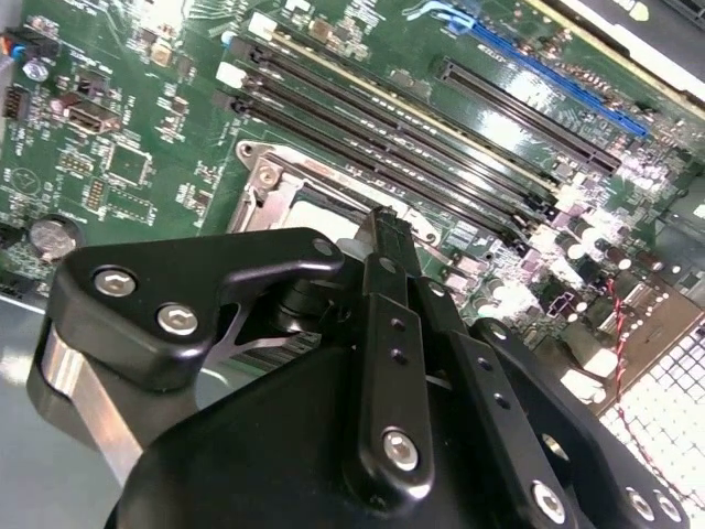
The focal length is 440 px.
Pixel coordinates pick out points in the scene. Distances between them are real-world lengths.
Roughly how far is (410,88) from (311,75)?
4.1 cm

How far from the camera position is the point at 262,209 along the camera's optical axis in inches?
7.72

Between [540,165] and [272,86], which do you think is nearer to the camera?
[272,86]

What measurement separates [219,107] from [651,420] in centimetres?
23.6

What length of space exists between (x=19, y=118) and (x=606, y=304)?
0.938ft

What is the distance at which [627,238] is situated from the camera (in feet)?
0.705

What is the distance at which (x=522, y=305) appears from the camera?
0.232 metres

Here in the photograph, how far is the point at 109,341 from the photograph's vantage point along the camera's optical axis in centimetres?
6.9

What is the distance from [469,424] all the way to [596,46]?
10.0cm

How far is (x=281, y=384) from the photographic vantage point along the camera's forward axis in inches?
2.98

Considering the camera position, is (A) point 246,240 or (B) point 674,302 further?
(B) point 674,302

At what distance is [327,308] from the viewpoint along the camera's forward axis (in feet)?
0.377

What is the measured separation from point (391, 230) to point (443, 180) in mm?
56

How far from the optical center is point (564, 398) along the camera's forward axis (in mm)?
104

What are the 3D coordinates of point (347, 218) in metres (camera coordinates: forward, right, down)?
(0.199, -0.002, -0.019)

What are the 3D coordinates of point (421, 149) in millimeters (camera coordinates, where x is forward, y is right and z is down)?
(190, 31, -49)

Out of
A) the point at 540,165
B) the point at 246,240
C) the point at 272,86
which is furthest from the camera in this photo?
the point at 540,165

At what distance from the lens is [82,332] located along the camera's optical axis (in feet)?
0.230

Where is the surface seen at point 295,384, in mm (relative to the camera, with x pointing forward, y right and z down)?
(77, -10, 22)

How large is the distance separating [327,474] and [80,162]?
18.9 centimetres

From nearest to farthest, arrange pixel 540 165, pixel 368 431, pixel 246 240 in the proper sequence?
pixel 368 431 → pixel 246 240 → pixel 540 165

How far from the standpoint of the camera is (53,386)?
78mm

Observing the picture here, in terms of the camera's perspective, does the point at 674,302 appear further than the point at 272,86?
Yes
